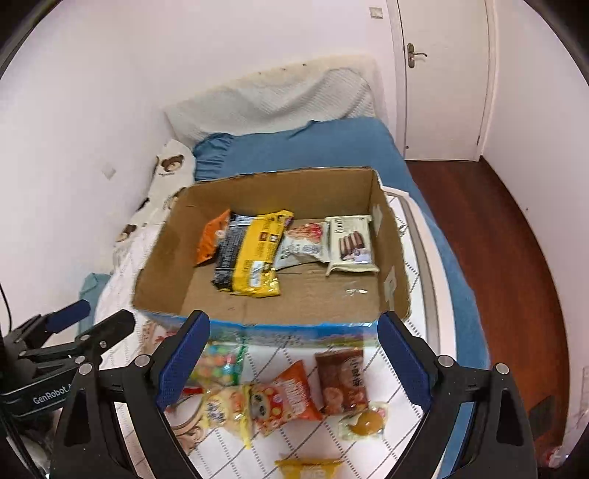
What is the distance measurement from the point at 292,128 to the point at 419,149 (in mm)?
1071

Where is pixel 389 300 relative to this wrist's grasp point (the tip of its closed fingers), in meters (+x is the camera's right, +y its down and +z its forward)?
(0.116, 0.026, 0.124)

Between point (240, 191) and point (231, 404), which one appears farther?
point (240, 191)

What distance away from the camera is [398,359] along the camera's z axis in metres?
0.080

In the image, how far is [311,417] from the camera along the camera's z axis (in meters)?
0.217

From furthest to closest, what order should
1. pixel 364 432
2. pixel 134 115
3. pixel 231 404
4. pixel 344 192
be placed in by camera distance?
pixel 134 115 > pixel 344 192 > pixel 231 404 > pixel 364 432

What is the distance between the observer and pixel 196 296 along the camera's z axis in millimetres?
355

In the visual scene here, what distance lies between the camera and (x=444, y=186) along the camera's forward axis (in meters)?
1.396

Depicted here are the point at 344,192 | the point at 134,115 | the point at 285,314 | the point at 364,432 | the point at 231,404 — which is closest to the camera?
the point at 364,432

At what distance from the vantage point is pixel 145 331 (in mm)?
354

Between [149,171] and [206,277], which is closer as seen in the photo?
[206,277]

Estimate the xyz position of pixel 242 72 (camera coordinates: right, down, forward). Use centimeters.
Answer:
(-32.8, -114.7, 111.5)

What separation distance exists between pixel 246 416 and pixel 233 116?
1.620 metres

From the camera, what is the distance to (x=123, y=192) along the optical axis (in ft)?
3.362

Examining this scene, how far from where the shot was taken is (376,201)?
12.81 inches

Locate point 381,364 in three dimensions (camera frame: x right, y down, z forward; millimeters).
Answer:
(116, 150, 254)

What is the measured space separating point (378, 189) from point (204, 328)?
298 mm

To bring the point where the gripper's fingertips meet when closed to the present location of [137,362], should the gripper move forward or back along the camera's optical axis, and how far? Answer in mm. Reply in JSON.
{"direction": "back", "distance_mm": 69}

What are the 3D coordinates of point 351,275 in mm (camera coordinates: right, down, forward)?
(87, 39, 332)

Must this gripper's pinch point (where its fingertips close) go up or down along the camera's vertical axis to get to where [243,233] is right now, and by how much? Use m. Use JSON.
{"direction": "up", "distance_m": 0.063}

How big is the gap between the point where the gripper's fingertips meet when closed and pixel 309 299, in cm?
19.8

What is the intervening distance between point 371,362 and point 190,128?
5.789 ft

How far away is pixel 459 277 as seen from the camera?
0.287m

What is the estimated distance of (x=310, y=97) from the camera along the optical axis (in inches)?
47.63

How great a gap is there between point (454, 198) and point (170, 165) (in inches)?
76.52

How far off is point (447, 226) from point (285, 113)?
50.56 inches

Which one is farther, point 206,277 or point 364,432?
point 206,277
